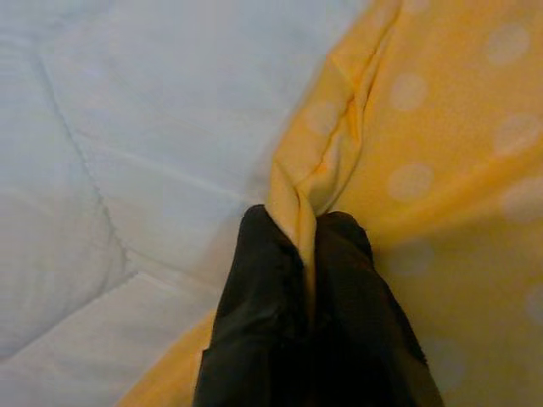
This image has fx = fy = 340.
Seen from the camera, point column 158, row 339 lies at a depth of 9.5 cm.
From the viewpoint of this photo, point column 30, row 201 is 10.2 cm away.
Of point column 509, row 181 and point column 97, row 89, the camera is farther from point column 97, row 89.
